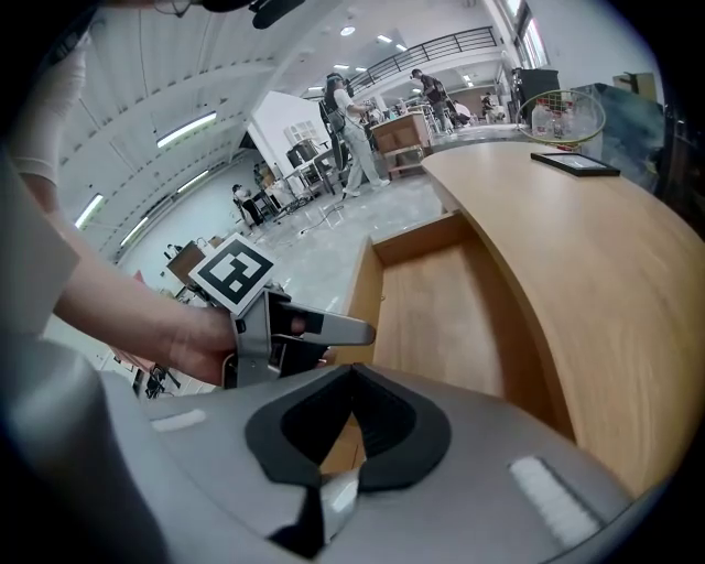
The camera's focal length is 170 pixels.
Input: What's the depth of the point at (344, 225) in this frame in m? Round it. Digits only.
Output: 1.6
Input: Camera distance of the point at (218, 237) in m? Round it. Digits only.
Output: 4.8
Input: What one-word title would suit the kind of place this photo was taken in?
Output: Workshop
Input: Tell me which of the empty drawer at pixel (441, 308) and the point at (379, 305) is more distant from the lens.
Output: point at (379, 305)
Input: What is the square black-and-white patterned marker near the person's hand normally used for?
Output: Tracking position with a camera
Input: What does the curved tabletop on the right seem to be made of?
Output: Light-coloured wood
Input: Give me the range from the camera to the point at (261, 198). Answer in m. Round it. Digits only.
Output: 4.6
